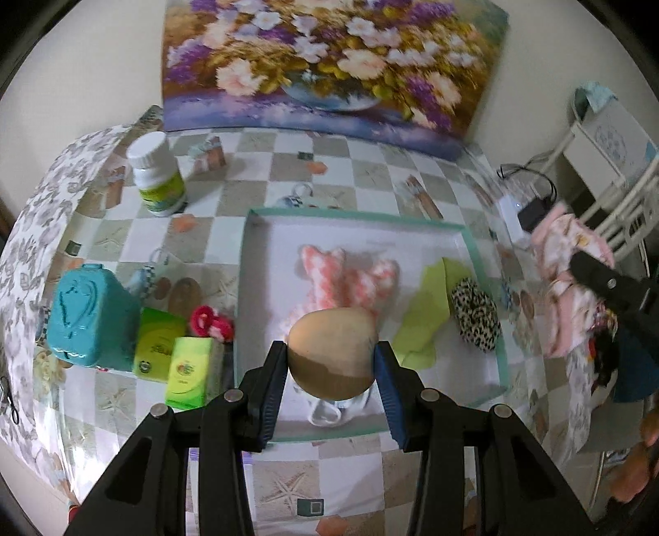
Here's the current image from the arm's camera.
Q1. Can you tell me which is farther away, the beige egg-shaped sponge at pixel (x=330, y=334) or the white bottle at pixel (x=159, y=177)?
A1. My answer is the white bottle.

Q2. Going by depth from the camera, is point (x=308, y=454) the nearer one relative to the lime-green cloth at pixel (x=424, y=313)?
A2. Yes

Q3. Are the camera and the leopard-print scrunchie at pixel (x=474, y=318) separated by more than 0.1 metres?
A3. Yes

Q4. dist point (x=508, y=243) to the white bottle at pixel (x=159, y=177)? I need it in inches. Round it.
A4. Estimated: 21 inches.

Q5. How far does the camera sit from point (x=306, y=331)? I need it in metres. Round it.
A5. The depth is 0.11 metres.

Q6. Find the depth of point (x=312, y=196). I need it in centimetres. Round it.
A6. It's roughly 32 centimetres from the lens.

